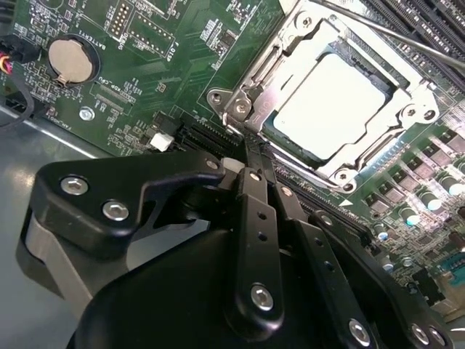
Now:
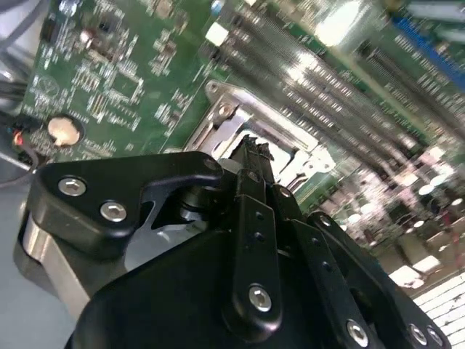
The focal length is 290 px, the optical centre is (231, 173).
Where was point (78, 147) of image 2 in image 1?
[90, 88]
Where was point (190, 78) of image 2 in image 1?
out of view
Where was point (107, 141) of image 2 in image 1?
[129, 80]
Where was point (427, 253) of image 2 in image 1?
out of view
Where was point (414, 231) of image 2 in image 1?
out of view
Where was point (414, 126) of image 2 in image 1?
out of view
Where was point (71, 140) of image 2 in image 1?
[81, 76]
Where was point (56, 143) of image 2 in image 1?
[59, 79]
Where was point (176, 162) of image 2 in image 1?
on the gripper
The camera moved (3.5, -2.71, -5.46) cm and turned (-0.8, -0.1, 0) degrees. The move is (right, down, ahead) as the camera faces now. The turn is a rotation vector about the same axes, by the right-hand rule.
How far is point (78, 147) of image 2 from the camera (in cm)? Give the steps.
In image 1: (90, 88)
Lens distortion: small
Corrected for the turn = (90, 88) rotated by (0.8, 0.1, 0) degrees = (90, 84)
Parallax in y = 84 - 147 = -63 px
Pixels from centre = 84 - 173 = -89 px
Depth = (focal length * move down - pixels from centre * move ahead) / parallax = (290 * (-2.71) - (-89) * (-5.46)) / (-63) = (-785.9 - 485.94) / (-63) = -1271.84 / (-63) = 20.2 cm
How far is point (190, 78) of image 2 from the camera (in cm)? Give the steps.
In image 1: out of view, so can't triangulate
Estimated depth: about 17.1 cm
